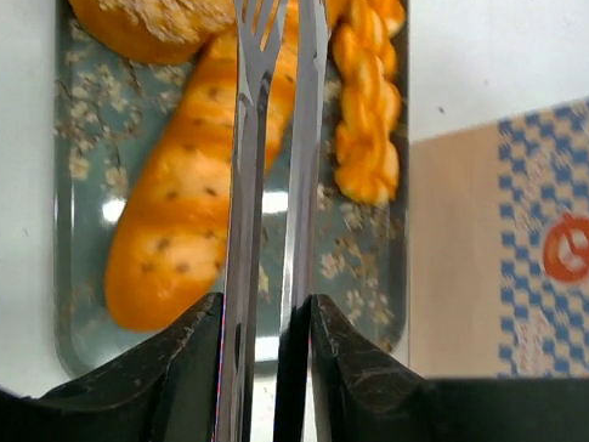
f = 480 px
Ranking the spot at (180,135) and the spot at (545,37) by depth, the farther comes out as the spot at (545,37).
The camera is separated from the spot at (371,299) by 46 centimeters.
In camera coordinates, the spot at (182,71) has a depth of 39 centimeters.
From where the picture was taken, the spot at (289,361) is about 13 centimeters away.
